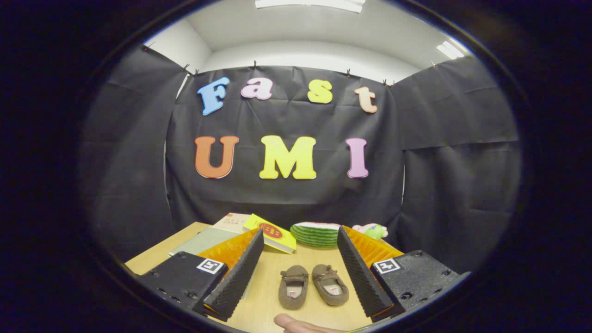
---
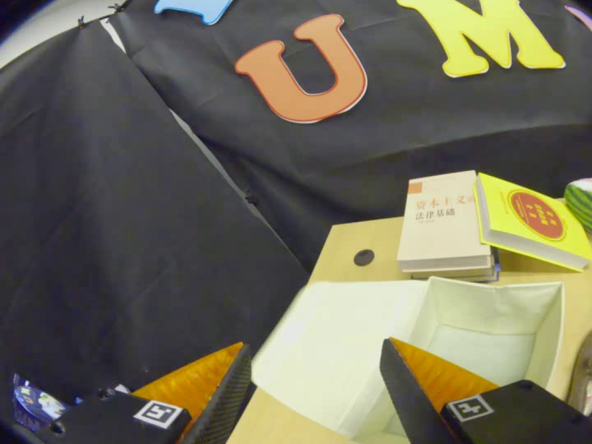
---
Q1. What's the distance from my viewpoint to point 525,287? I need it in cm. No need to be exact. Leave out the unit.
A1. 23

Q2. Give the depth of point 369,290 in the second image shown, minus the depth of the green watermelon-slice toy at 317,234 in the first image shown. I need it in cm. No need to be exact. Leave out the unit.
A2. -13

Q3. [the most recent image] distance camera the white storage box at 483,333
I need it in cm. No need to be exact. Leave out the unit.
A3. 32

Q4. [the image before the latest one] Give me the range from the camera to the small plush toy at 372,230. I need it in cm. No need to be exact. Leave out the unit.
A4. 59

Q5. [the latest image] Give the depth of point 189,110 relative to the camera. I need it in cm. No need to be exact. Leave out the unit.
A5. 73

